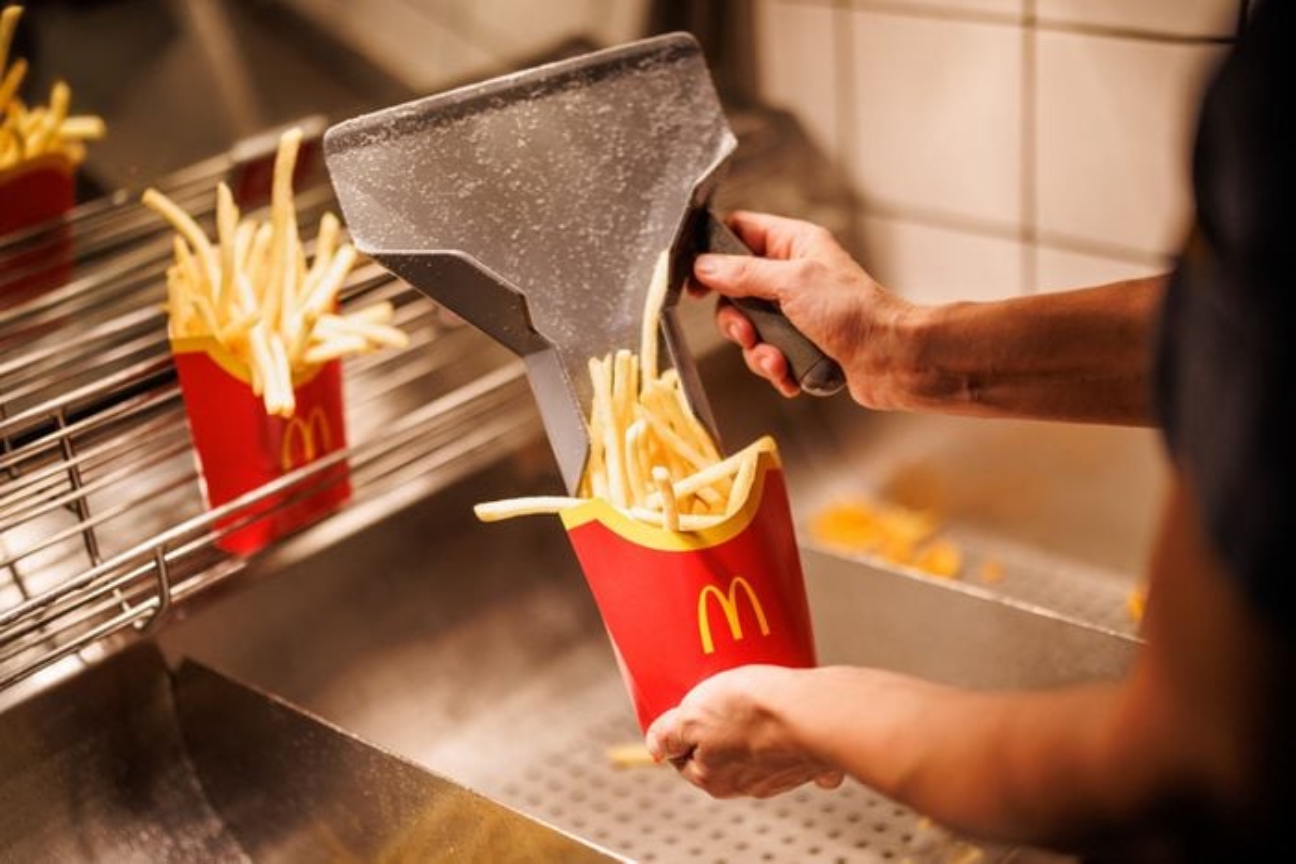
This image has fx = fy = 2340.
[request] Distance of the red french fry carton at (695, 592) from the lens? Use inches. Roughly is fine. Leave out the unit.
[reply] 43
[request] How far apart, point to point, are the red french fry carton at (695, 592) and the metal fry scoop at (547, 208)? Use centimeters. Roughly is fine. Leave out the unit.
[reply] 22
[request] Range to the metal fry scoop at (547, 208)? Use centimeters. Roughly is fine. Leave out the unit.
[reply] 119
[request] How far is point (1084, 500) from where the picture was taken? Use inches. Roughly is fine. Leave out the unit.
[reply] 63
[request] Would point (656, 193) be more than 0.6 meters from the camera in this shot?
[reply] yep
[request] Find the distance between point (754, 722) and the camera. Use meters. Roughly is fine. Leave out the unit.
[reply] 1.07
